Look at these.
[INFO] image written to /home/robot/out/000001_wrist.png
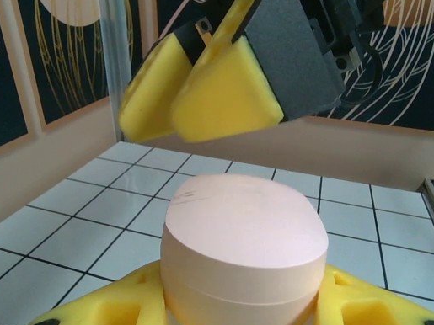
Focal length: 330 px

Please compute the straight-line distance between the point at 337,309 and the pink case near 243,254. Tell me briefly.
Approximately 0.022 m.

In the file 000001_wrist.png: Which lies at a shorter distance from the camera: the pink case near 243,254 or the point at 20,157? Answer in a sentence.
That's the pink case near 243,254.

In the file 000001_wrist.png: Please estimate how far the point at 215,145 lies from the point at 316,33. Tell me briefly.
Close to 0.690 m.

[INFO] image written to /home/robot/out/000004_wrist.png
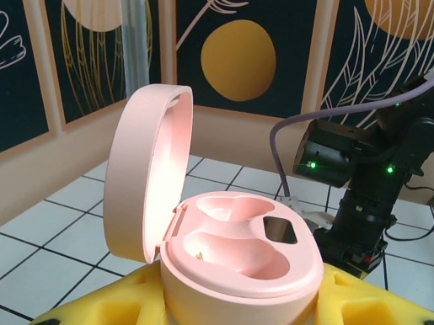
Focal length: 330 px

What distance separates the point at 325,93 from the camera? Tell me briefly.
Roughly 0.712 m.

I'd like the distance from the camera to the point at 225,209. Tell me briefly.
0.115 m from the camera.

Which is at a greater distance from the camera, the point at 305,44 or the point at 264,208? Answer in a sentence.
That would be the point at 305,44.

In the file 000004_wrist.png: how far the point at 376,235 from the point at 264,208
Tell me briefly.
Around 0.321 m, point to point.

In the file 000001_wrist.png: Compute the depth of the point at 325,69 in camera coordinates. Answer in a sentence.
I'd say 0.133 m.

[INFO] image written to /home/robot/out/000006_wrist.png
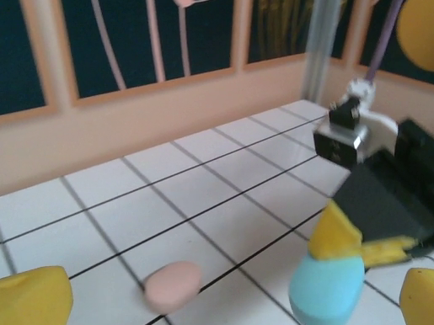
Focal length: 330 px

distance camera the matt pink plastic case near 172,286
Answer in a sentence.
The camera is 0.336 m from the matt pink plastic case near 172,286.

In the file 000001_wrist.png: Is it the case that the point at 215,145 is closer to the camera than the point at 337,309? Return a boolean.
False

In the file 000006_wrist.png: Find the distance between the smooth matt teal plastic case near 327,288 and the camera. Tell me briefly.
Roughly 0.200 m.

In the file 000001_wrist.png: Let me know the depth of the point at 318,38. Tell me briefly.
Around 0.139 m.

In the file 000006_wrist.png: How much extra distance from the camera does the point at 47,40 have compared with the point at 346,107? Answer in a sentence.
Depth difference is 0.182 m.

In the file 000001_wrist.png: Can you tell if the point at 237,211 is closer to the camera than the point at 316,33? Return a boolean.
True

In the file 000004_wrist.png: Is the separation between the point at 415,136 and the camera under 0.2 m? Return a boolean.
False

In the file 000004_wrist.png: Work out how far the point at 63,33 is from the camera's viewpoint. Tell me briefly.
Roughly 0.625 m.

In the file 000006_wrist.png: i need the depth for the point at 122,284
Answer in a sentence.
The camera is 0.361 m from the point at 122,284.

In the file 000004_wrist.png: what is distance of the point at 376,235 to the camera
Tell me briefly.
0.376 m.

